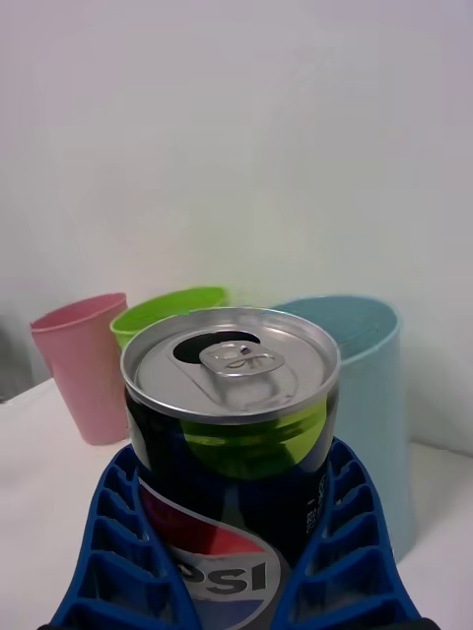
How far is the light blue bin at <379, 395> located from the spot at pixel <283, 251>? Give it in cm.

26.0 cm

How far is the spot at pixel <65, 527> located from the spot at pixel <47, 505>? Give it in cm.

6.7 cm

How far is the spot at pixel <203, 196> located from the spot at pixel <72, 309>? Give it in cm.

33.4 cm

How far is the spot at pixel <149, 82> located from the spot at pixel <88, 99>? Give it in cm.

16.6 cm

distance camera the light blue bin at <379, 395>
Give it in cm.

28.8 cm

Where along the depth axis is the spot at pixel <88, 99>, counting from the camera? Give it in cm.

65.1 cm

